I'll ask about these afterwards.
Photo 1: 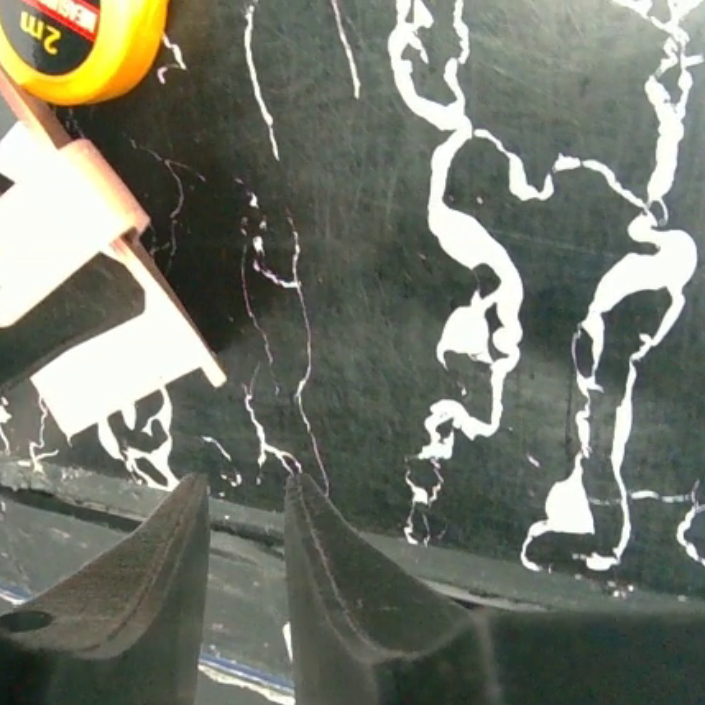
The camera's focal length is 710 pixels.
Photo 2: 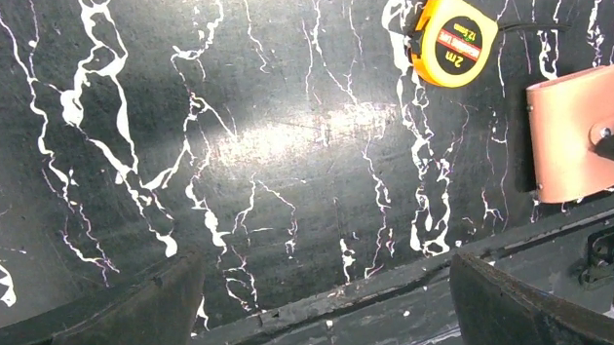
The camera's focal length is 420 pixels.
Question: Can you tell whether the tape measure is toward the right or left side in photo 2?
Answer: Right.

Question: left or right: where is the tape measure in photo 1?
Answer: Left.

